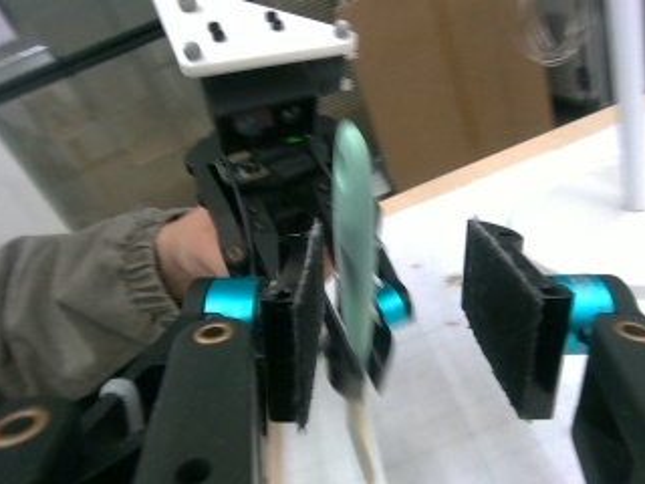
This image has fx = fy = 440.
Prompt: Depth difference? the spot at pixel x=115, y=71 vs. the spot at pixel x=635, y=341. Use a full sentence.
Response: Subtracting the depth of the spot at pixel x=635, y=341 from that of the spot at pixel x=115, y=71 gives 2.12 m.

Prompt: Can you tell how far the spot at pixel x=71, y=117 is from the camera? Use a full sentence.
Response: From the lens, the spot at pixel x=71, y=117 is about 2.25 m away.

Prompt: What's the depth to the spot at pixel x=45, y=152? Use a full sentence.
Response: The spot at pixel x=45, y=152 has a depth from the camera of 2.31 m.

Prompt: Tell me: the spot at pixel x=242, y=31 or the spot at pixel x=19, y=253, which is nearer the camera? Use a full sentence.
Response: Of the spot at pixel x=242, y=31 and the spot at pixel x=19, y=253, the shallower in depth is the spot at pixel x=242, y=31.

